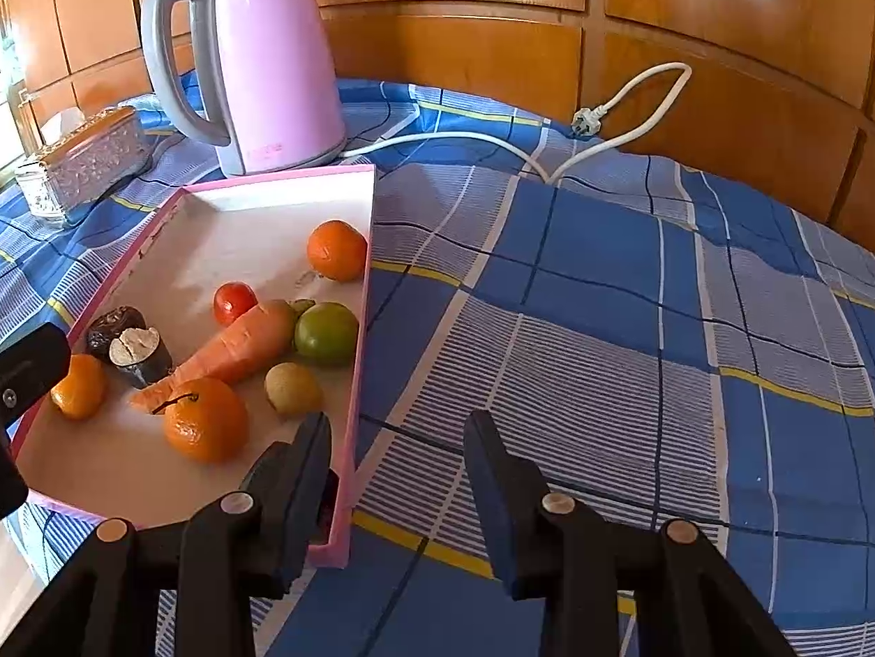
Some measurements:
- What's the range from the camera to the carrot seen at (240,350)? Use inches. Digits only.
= 8.2
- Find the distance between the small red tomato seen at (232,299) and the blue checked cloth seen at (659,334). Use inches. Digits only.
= 10.4
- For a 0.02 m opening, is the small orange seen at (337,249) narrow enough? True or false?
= False.
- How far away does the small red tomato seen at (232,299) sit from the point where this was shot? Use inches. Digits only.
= 9.3
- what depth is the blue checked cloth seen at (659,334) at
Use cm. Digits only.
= 24.0
